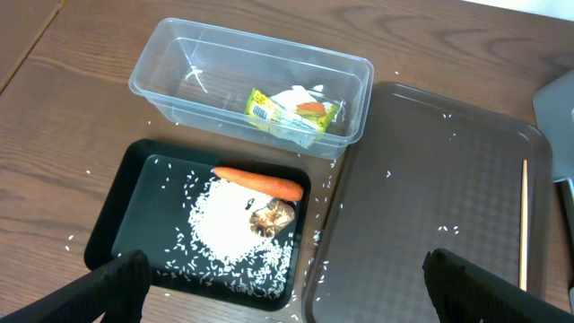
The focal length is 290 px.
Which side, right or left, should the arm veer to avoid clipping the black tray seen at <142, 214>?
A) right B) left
A
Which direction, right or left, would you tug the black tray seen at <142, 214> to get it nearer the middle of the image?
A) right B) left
A
